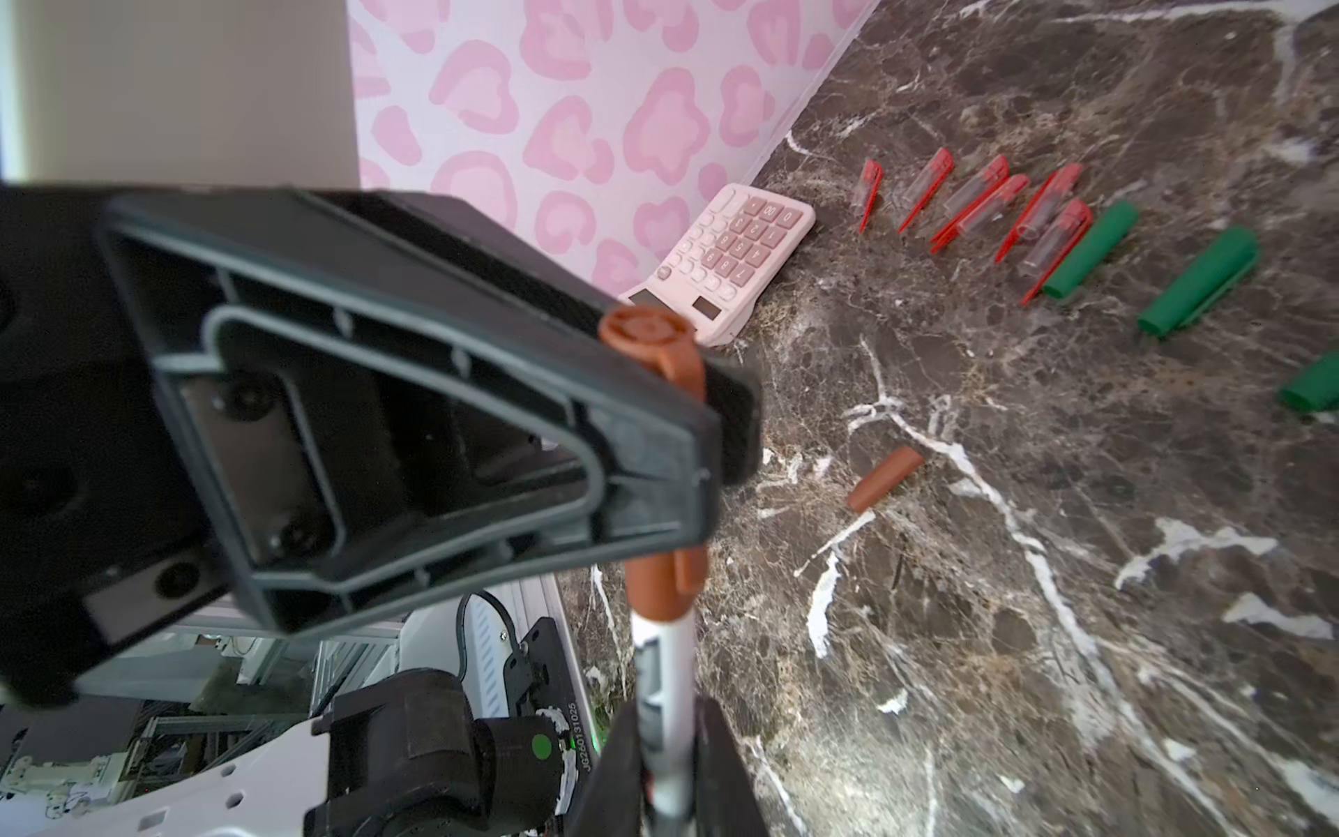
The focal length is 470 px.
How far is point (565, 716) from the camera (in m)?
0.34
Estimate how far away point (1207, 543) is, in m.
0.17
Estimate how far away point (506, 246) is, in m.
0.08
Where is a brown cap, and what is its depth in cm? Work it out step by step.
Location: (904, 460)
Edges: (850, 506), (915, 451)
Size in the image = √((915 − 850)² + (506 − 451)²) = 85 px
True size ≈ 4.2 cm
Distance from the camera = focal length × true size ÷ size in the image = 470 × 4.2 ÷ 85 = 23.2 cm
